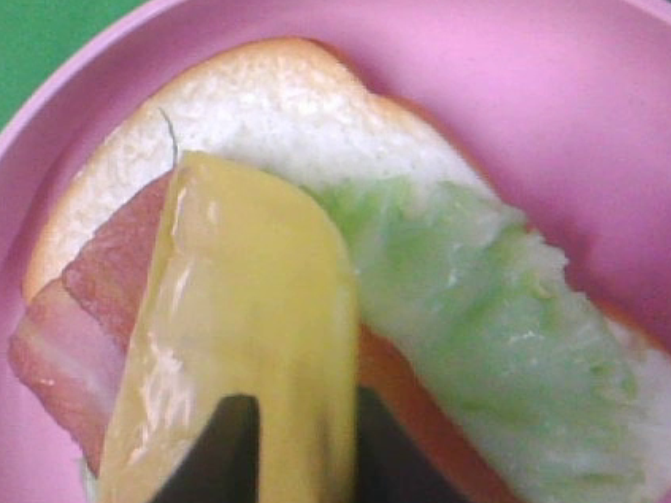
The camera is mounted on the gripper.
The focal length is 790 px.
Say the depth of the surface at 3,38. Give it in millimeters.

206 mm

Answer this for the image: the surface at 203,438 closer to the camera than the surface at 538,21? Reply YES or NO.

YES

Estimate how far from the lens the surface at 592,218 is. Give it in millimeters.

174 mm

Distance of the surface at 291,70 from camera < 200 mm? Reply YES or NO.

YES

